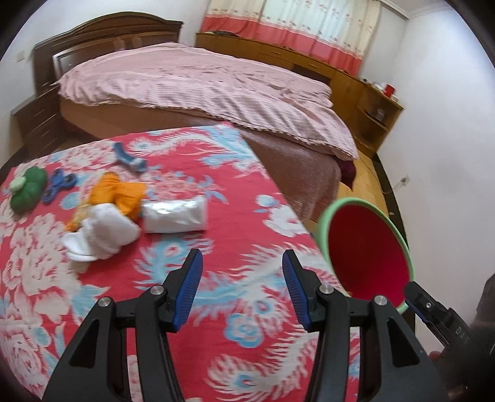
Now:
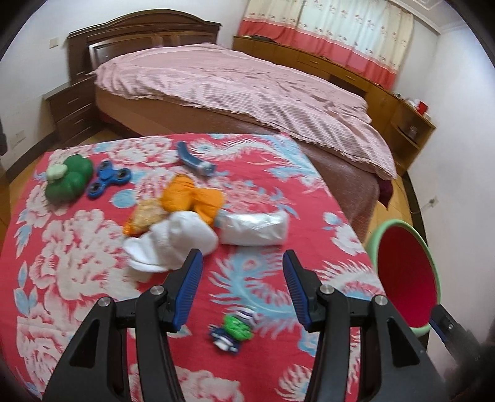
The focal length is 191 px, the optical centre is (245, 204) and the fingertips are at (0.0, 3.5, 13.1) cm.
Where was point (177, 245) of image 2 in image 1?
[98, 234]
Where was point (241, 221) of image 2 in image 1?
[157, 209]
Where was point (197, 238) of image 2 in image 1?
[112, 226]
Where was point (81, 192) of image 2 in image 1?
[38, 200]
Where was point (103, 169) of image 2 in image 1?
[55, 177]
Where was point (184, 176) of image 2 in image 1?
[110, 173]
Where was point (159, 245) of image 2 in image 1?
[86, 236]
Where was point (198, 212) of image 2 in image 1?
[118, 204]
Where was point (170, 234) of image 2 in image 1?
[92, 225]
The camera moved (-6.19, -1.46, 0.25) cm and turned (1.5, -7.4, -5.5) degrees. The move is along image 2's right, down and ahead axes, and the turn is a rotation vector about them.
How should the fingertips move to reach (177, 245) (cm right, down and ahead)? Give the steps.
Same point in image 1: (98, 234)
Lens distortion: too large to triangulate
Depth ~ 14.6 cm
Right of the camera ~ -5.6 cm
Down from the camera ~ 3.3 cm
Offset = (right, down, depth) - fingertips = (-5.6, 3.3, 14.6) - (0.0, 3.5, 13.1) = (-5.6, -0.2, 1.5) cm
Between the fingers? no
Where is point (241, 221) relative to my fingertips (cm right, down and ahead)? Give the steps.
Same point in image 1: (157, 209)
Lens distortion: too large to triangulate
Depth ~ 18.5 cm
Right of the camera = (x - centre x) * depth / focal length = (241 - 245) * 18.5 / 191 = -0.4 cm
Down from the camera = (y - centre y) * depth / focal length = (221 - 204) * 18.5 / 191 = 1.6 cm
Offset = (right, down, depth) - fingertips = (-0.4, 1.6, 18.5) - (0.0, 3.5, 13.1) = (-0.4, -1.9, 5.4) cm
Between the fingers? no
